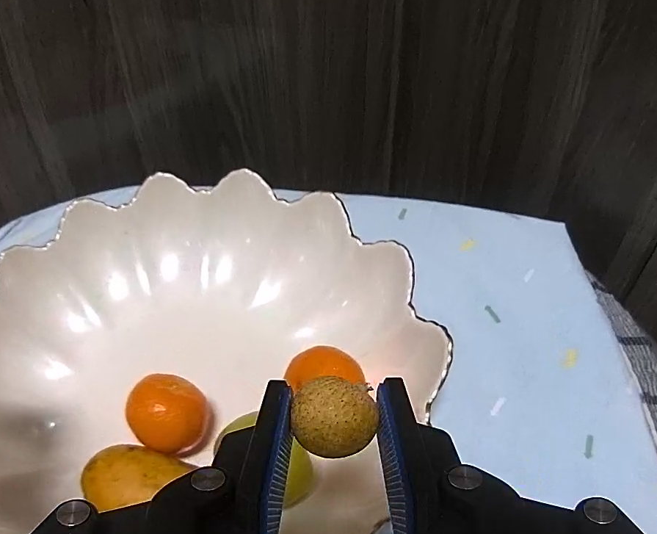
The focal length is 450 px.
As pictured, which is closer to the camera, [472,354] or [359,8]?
[472,354]

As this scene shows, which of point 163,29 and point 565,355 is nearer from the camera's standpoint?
point 565,355

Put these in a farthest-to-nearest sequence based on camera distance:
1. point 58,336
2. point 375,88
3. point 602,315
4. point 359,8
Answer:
point 375,88 > point 359,8 > point 602,315 > point 58,336

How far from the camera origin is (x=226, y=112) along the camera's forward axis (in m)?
0.478

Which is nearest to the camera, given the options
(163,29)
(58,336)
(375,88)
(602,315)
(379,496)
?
(379,496)

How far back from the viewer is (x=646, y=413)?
0.767 feet

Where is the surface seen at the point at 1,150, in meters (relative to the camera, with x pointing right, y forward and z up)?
(-0.337, 0.367, 0.122)

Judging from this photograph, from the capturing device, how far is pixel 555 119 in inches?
14.09

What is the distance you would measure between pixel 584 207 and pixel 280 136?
35.4cm

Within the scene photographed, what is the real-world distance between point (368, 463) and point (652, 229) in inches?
11.49

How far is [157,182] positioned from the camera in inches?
11.72

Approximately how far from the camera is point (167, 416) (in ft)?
0.670

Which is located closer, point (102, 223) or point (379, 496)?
point (379, 496)

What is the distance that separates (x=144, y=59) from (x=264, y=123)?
165 millimetres

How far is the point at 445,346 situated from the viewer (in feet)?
0.663

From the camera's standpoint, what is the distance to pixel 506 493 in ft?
0.216

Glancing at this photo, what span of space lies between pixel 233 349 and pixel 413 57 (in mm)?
420

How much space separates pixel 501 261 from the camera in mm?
331

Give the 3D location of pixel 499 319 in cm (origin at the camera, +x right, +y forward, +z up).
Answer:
(11.7, 29.3, -3.6)

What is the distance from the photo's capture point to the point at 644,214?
0.303 metres

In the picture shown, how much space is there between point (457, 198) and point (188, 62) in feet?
1.146

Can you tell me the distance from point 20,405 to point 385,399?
244mm

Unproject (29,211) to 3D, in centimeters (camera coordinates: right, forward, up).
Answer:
(-33.6, 42.6, 6.3)
